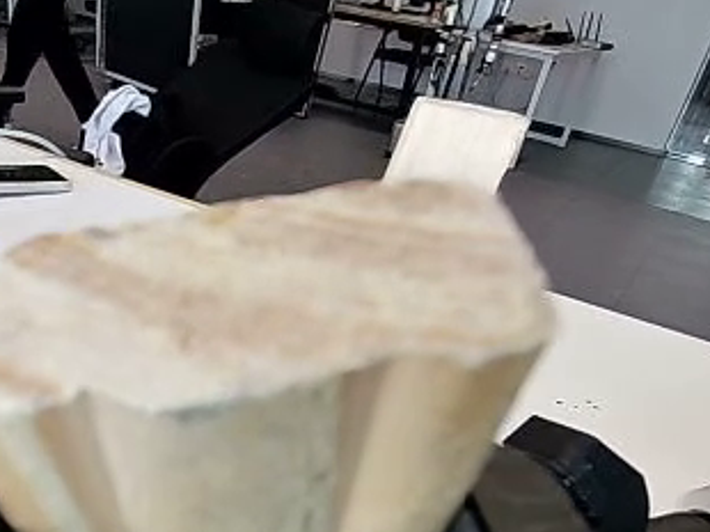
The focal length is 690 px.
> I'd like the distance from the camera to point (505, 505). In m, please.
0.069 m
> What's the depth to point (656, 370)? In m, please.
0.657 m
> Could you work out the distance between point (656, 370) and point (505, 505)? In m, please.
0.640 m
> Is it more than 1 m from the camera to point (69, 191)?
no
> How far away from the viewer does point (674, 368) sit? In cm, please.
66.5 cm
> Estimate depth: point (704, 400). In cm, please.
62.2 cm
